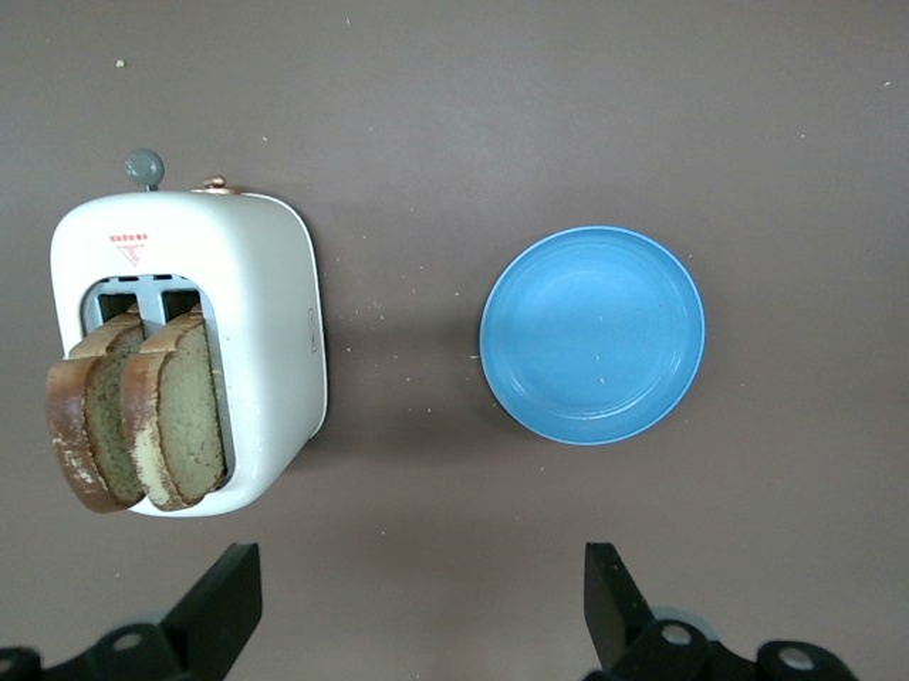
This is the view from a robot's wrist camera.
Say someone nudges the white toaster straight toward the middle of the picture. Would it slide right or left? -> right
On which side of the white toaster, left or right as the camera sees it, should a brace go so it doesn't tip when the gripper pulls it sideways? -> right
